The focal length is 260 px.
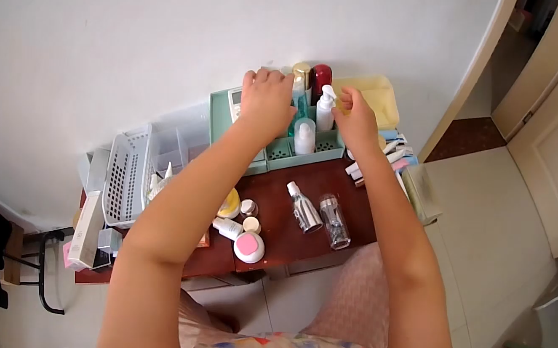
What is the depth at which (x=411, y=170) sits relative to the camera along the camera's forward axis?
0.51 m

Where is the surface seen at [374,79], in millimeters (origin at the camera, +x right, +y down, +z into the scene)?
(252, -255, 623)

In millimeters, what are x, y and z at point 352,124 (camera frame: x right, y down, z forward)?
(124, -86, 423)

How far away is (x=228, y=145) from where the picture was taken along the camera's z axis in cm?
34.2

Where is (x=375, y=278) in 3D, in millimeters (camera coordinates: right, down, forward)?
(190, 206, 454)

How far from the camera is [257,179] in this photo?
2.001ft

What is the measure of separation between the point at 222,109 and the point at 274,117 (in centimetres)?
24.1

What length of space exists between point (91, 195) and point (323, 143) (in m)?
0.61

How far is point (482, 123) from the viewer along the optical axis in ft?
4.10

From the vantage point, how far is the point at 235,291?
92.5 centimetres

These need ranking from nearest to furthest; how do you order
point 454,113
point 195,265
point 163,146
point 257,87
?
point 257,87 → point 195,265 → point 163,146 → point 454,113

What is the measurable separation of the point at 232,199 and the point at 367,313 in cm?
35.8

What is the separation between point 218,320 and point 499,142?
6.011 feet

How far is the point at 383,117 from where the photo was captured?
687mm

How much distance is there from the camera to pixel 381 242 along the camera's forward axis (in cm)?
38.6

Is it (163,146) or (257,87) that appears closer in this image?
(257,87)

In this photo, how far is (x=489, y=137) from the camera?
118.8cm

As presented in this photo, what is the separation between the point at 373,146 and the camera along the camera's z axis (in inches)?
16.20

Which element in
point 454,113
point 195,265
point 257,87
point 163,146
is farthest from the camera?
point 454,113

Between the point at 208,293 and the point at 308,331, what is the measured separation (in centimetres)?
54.8

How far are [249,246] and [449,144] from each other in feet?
4.15

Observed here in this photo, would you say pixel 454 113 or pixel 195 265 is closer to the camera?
pixel 195 265

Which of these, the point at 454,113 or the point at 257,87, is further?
the point at 454,113
